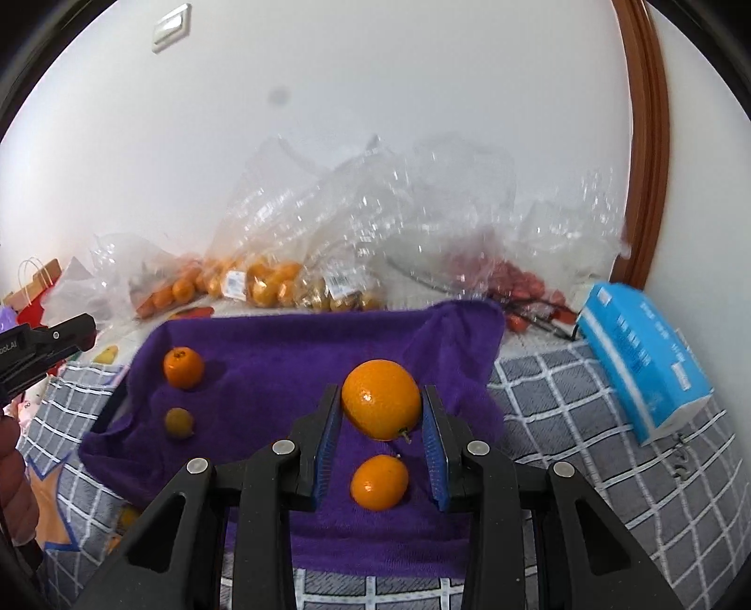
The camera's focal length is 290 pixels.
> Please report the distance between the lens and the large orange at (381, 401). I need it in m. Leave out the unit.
0.101
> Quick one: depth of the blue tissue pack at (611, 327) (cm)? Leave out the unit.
20.2
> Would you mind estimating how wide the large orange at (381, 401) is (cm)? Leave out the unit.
2.8
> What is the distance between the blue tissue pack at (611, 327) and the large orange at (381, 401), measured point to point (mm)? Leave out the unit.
234
